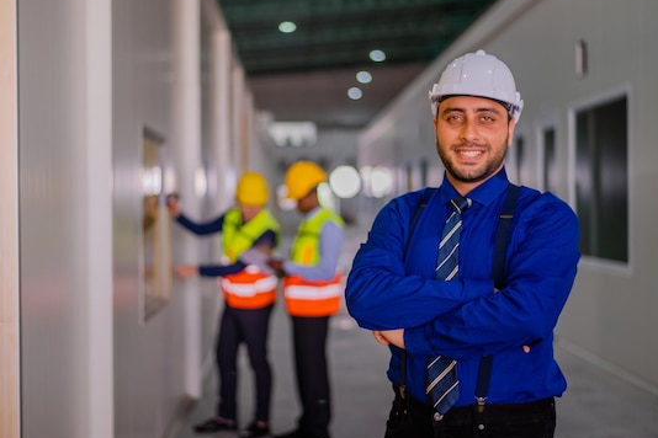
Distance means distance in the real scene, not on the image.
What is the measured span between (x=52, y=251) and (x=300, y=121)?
3076 centimetres

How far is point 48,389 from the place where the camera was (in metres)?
2.78

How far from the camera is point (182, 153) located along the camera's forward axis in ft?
19.6

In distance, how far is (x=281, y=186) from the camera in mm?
38802

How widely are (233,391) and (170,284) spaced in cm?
73

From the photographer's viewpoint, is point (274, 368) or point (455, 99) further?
point (274, 368)

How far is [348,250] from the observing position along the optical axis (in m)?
24.0

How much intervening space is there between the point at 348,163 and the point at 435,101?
116 feet

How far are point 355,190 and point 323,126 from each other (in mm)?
3108

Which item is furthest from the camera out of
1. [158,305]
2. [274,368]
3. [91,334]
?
[274,368]

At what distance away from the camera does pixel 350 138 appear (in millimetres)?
37501

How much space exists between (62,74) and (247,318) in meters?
2.37

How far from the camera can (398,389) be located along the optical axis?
2.17 meters

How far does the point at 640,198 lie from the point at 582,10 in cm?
205

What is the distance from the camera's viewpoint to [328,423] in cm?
476

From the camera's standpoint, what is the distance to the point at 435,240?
2.09 meters

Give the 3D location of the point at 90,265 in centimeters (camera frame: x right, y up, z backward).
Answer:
(-88, -17, -321)

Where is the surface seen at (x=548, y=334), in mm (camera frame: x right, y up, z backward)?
(506, -265, -2039)

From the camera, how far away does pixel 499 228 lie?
2016mm

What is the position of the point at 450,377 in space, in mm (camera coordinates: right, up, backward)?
(274, -358, -2000)

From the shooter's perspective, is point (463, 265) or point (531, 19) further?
point (531, 19)

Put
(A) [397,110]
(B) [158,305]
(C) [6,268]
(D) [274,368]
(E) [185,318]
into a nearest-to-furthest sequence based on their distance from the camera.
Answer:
(C) [6,268] → (B) [158,305] → (E) [185,318] → (D) [274,368] → (A) [397,110]

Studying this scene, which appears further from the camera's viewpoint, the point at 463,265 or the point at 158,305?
the point at 158,305
